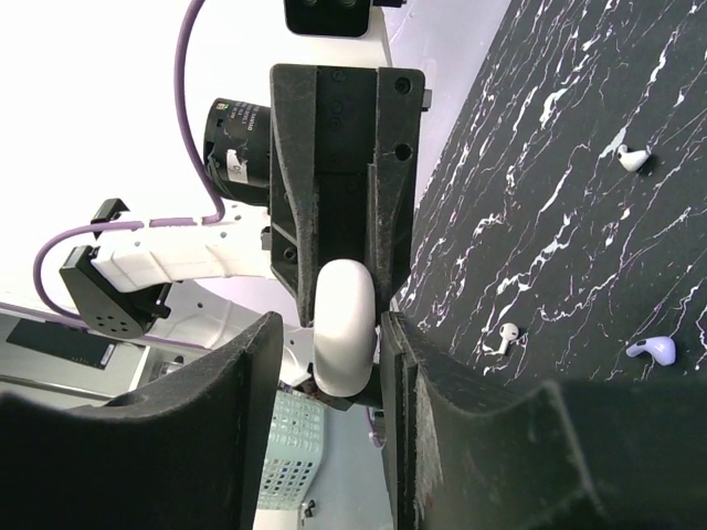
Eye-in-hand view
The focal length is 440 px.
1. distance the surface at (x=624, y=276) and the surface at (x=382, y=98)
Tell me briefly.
About 0.218 m apart.
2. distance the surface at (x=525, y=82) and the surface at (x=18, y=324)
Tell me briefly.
About 1.093 m apart.
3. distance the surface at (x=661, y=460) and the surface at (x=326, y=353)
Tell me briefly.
About 0.116 m apart.
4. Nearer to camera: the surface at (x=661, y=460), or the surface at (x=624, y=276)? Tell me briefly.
The surface at (x=661, y=460) is closer.
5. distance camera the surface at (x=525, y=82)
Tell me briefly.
Roughly 0.517 m from the viewpoint.
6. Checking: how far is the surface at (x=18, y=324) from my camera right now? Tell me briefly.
Around 0.945 m.
